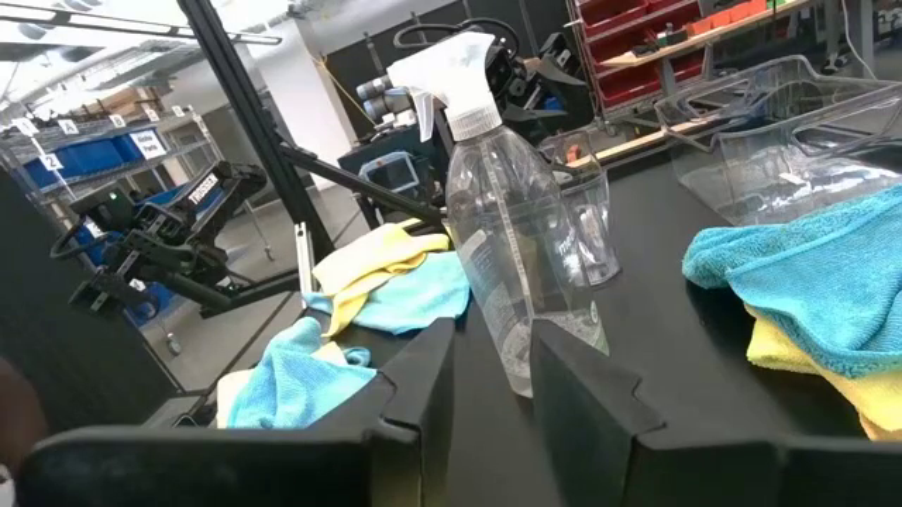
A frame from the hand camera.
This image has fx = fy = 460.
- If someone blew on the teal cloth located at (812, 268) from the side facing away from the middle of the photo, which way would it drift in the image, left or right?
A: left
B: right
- A
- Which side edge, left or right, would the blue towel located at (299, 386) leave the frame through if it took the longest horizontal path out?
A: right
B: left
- A
